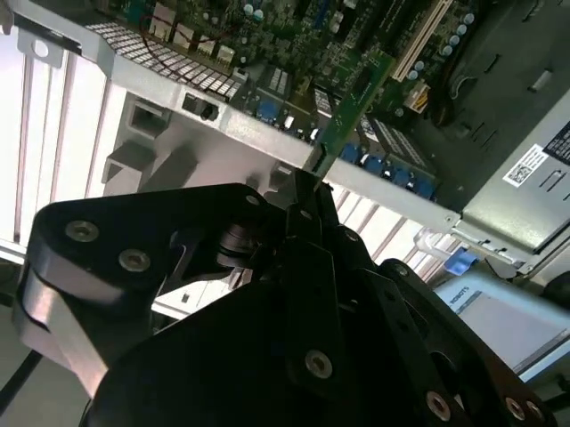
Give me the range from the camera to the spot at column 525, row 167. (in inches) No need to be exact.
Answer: ~8 in
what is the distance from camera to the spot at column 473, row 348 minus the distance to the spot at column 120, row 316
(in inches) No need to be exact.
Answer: ~1 in
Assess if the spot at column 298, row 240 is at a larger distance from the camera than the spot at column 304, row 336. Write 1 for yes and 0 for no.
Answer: 1
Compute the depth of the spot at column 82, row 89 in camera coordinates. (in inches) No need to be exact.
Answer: ~14 in
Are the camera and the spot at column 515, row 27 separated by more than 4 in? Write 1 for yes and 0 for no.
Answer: 1
